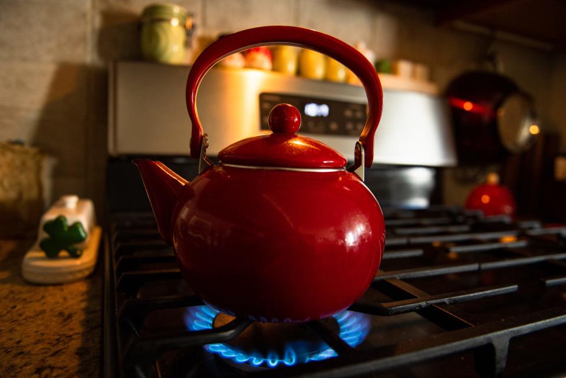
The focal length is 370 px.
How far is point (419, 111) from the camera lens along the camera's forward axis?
1.03 m

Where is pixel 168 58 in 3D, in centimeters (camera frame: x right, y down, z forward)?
(-25, -29, 82)

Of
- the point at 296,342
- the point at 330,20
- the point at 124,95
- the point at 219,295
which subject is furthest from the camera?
the point at 330,20

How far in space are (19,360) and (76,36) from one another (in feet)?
2.45

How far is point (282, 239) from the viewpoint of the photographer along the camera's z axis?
0.29 metres

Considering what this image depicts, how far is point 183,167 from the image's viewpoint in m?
0.84

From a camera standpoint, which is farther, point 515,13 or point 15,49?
point 515,13

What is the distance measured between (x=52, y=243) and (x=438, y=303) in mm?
491

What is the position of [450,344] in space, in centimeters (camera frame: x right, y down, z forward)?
(13, 12, 28)

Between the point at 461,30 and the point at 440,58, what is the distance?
0.48ft

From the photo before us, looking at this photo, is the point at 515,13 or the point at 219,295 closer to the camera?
the point at 219,295

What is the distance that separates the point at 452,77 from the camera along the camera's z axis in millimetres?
1282

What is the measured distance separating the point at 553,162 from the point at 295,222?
1.51m

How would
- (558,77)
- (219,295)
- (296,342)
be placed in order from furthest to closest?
(558,77) → (296,342) → (219,295)

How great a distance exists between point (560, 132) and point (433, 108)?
81 cm

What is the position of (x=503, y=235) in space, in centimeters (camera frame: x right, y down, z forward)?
(45, 9, 75)

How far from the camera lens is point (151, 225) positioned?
72 cm

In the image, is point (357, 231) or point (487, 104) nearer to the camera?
point (357, 231)

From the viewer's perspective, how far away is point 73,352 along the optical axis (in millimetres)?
331

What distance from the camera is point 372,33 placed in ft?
3.69

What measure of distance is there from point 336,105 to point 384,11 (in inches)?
17.4

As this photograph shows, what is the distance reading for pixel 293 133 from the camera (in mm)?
362

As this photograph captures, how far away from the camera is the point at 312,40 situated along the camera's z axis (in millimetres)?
359
